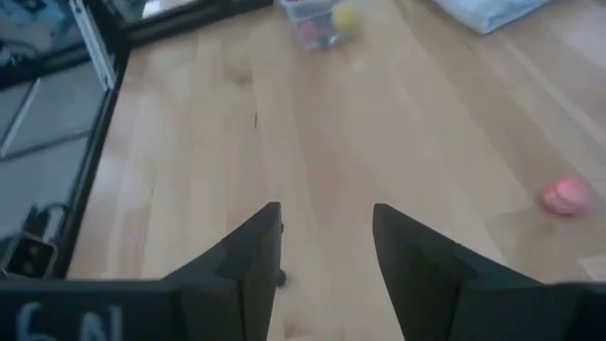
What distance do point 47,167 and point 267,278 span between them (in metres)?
0.514

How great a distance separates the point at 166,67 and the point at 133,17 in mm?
191

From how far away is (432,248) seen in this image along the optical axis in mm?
70

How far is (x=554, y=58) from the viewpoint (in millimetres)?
344

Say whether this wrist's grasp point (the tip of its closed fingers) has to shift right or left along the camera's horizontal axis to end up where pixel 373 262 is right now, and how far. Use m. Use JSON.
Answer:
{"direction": "right", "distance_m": 0.049}

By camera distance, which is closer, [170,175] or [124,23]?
[170,175]

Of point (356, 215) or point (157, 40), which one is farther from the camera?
point (157, 40)

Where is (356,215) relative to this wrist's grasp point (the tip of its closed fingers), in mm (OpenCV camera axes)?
(39, 26, 185)

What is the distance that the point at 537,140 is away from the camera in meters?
0.294

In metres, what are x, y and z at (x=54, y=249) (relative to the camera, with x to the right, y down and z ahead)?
(-0.275, 0.089, 0.335)

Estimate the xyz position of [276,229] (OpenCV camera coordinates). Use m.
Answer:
(-0.008, 0.018, 0.091)

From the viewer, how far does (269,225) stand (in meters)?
0.084

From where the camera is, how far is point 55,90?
563 mm

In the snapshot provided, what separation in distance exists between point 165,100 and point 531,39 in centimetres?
50.1

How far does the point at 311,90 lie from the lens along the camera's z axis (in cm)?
40.7

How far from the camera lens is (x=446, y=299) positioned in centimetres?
6.1

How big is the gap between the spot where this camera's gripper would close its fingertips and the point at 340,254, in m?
0.178

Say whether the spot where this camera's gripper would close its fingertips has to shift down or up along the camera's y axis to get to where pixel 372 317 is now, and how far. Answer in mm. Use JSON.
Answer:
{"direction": "down", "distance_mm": 99}

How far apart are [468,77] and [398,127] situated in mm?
109

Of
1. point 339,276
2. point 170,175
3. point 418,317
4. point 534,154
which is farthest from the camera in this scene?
point 170,175

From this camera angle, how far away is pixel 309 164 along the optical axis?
341 millimetres

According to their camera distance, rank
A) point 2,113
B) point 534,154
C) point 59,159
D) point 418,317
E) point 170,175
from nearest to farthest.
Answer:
point 418,317 → point 534,154 → point 170,175 → point 59,159 → point 2,113

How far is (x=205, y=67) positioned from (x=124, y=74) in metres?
0.170

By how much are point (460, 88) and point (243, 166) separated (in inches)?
10.43

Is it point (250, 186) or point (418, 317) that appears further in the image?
point (250, 186)

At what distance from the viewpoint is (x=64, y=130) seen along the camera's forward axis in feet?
1.590

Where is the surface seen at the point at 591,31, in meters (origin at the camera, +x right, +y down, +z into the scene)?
(0.331, -0.158, 0.353)
